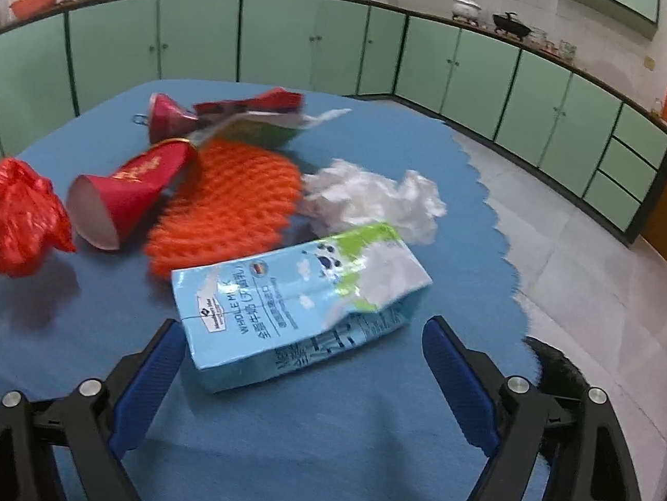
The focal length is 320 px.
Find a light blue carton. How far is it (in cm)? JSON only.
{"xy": [279, 312], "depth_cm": 12.7}
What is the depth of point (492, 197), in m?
1.348
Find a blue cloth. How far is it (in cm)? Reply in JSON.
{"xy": [351, 452], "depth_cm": 11.1}
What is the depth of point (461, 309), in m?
0.174
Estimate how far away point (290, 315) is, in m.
0.127
